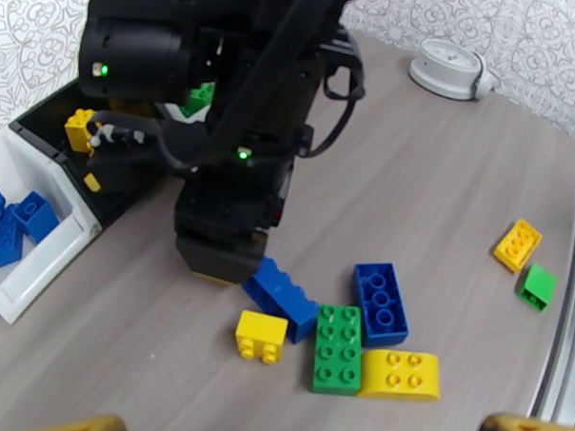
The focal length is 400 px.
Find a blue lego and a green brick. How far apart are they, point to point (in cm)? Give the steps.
Blue lego: pixel (384, 318), depth ≈ 29.2 cm
Green brick: pixel (336, 375), depth ≈ 26.1 cm
Difference in the image plane ≈ 5.2 cm
Depth difference = 29.2 − 26.1 = 3.1 cm
Distance = √(difference in the image plane² + depth difference²) = √(5.2² + 3.1²) = 6.1 cm
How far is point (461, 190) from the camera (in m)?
0.41
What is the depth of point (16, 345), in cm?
26.7
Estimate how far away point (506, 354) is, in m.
0.29
